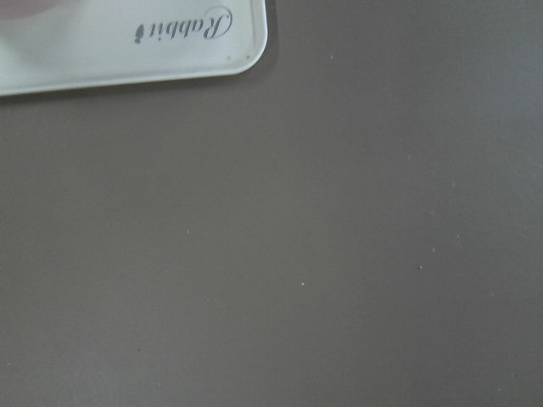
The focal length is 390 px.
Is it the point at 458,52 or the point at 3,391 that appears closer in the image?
the point at 458,52

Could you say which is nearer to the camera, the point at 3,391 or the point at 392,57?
the point at 392,57

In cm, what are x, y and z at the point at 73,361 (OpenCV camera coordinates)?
(-18.5, 14.6, 36.7)

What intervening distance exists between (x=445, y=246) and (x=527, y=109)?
0.141 meters

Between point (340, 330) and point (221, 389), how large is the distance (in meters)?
0.124

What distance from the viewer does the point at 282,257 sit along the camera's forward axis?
1.178 feet

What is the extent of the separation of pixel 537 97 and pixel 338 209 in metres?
0.202

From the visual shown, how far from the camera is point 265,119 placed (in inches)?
13.83

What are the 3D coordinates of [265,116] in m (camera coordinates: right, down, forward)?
(-0.005, -0.079, 0.351)

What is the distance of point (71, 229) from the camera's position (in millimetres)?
359

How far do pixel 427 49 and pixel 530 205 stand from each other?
6.61 inches

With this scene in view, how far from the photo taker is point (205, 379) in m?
0.367

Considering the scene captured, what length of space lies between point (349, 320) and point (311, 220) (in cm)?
9.9

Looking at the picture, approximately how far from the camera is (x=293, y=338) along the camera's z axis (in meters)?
0.364

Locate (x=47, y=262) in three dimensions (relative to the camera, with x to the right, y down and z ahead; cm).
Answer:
(-20.6, 5.2, 36.1)

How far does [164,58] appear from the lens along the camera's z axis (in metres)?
0.345

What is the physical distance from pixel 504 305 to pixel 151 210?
0.334 m

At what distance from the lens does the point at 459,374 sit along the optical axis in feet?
1.197

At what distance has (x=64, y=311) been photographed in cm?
36.4

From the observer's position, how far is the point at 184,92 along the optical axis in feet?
1.149
